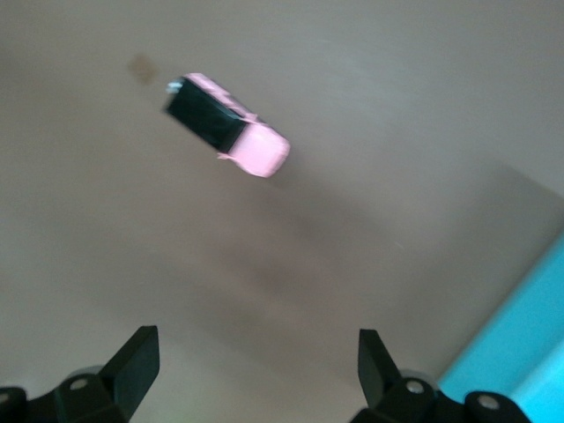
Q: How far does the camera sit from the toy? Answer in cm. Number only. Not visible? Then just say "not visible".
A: 32.6
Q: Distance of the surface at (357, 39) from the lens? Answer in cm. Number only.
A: 34.6
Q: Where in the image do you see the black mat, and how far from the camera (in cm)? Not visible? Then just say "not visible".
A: not visible
